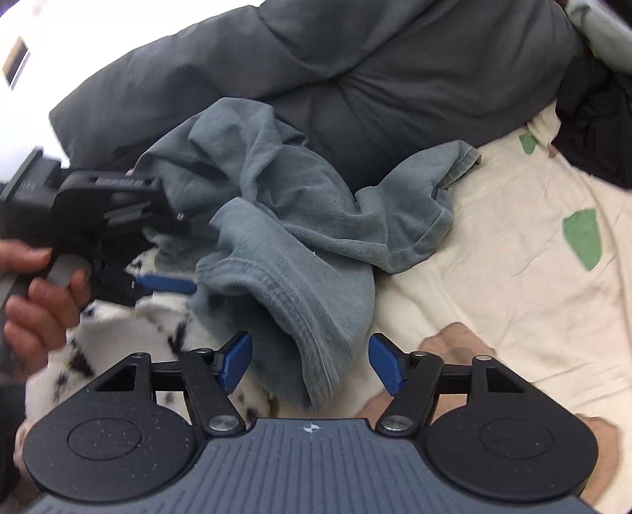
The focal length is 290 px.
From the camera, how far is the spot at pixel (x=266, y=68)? 14.5in
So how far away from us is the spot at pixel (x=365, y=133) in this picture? 15.2in
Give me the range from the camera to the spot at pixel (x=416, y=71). 13.2in
